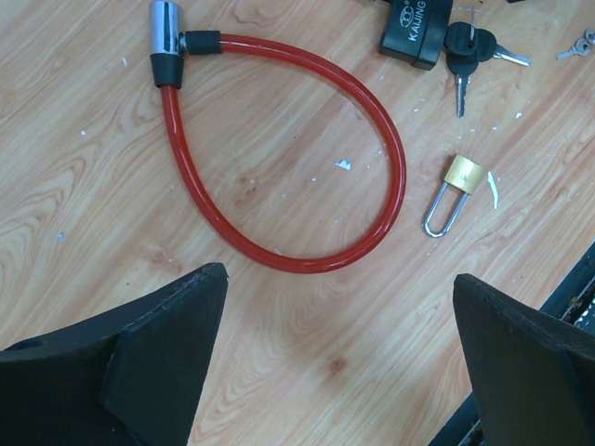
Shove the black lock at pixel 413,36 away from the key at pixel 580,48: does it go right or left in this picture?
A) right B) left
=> B)
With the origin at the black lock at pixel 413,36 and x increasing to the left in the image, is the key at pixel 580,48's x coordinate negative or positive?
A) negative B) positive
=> A)
